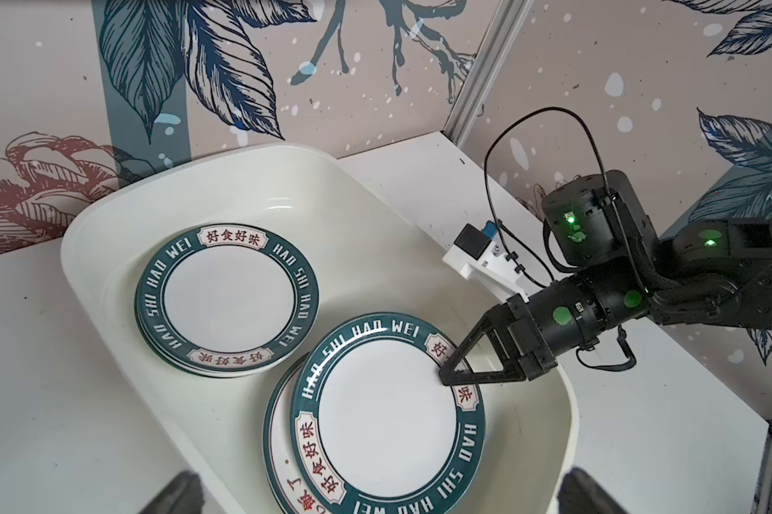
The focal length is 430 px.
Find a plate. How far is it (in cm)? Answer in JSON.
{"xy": [387, 431], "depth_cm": 40.2}
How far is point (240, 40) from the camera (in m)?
0.50
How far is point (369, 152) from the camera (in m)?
0.76
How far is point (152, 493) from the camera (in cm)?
34.7
